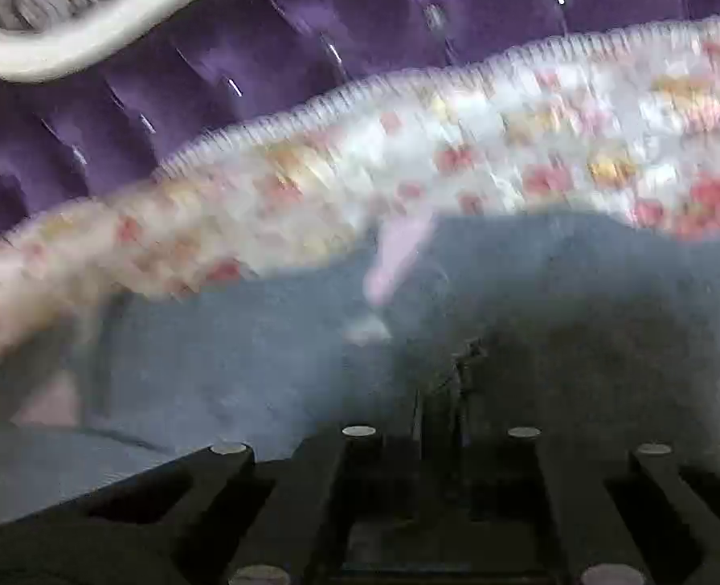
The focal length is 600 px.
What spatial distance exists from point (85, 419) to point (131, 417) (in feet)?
0.11

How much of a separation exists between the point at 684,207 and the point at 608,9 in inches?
9.86

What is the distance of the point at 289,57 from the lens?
0.46 metres

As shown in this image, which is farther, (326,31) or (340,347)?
(326,31)

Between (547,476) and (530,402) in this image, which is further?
(530,402)

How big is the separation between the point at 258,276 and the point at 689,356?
0.20m

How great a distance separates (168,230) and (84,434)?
0.18 metres

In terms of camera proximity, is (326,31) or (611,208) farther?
(326,31)

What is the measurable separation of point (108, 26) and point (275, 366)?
0.44m

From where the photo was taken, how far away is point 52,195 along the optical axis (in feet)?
1.87

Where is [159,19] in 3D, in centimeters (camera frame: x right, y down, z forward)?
(-18.7, -24.0, 48.0)

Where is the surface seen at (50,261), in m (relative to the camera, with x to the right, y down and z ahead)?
(-0.254, -0.022, 0.443)

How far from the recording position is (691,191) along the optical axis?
22.2cm

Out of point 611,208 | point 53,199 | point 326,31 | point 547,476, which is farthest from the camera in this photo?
point 53,199

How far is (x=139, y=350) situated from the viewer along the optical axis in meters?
0.28

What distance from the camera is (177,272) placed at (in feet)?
1.13

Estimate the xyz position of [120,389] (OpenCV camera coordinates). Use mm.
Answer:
(-113, 45, 264)

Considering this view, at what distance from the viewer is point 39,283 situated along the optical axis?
0.43 m

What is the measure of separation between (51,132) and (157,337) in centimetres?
38.7

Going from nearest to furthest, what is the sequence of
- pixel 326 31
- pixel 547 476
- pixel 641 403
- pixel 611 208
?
pixel 547 476
pixel 641 403
pixel 611 208
pixel 326 31

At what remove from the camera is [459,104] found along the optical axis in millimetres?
358

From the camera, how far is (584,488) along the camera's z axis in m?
0.08

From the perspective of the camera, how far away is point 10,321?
1.325 feet
